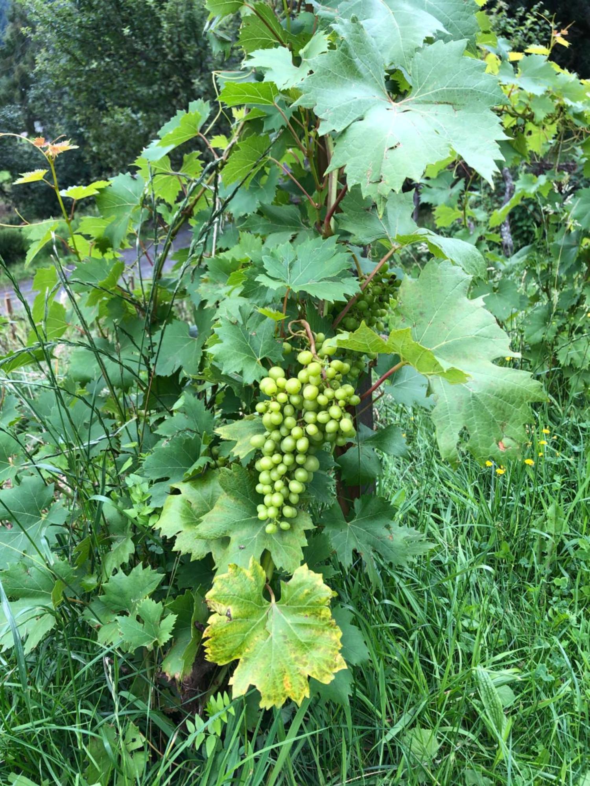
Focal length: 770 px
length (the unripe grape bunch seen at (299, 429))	17.0 cm
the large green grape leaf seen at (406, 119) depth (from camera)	64.5 cm
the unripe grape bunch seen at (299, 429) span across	7.9 cm
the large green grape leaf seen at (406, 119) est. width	17.0 cm
